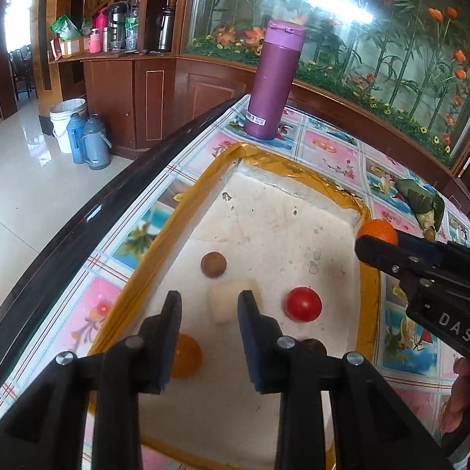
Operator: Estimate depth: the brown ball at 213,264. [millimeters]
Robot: 190 millimeters.
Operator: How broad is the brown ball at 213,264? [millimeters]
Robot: 22 millimeters.
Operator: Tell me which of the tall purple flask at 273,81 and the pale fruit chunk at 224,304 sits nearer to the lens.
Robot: The pale fruit chunk.
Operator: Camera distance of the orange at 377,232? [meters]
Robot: 0.132 meters.
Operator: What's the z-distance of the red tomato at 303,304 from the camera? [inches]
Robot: 6.8 inches.
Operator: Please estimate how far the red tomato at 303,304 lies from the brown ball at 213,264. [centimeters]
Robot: 8.0 centimeters.
